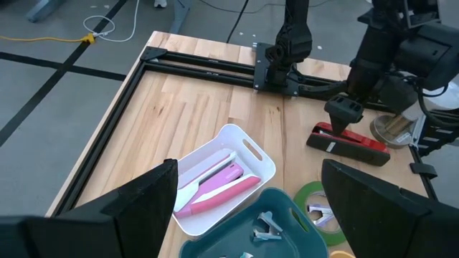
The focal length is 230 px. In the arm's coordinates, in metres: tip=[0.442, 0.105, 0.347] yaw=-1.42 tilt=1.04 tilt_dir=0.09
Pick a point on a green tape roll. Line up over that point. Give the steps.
Green tape roll: at (333, 237)
Where the gripper would land: below the image
Error right in the image ~ 0.211 m
Error up in the image ~ 0.061 m
Image right, in the arm's axes = (cos(yaw), sin(yaw)) = (cos(-1.42), sin(-1.42)) = (0.150, -0.989)
Image up, in the arm's axes = (-sin(yaw), cos(yaw)) = (0.989, 0.150)
Move = error right * image right + error up * image up = 0.211 * (0.150, -0.989) + 0.061 * (0.989, 0.150) = (0.092, -0.200) m
New position = tip + move = (0.442, 0.105) + (0.092, -0.200) = (0.534, -0.095) m
Length of the move = sqrt(0.092**2 + (-0.200)**2) = 0.220 m
Lined up to begin with (within 0.02 m)? 0.220 >= 0.02, so no
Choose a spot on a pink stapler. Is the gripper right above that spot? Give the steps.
Pink stapler: at (225, 185)
Where the gripper would land: below the image
Error right in the image ~ 0.008 m
Error up in the image ~ 0.146 m
Image right, in the arm's axes = (cos(yaw), sin(yaw)) = (cos(-1.42), sin(-1.42)) = (0.150, -0.989)
Image up, in the arm's axes = (-sin(yaw), cos(yaw)) = (0.989, 0.150)
Move = error right * image right + error up * image up = 0.008 * (0.150, -0.989) + 0.146 * (0.989, 0.150) = (0.146, 0.014) m
New position = tip + move = (0.442, 0.105) + (0.146, 0.014) = (0.588, 0.119) m
Length of the move = sqrt(0.146**2 + 0.014**2) = 0.147 m
Lined up (within 0.02 m)? 0.147 >= 0.02, so no
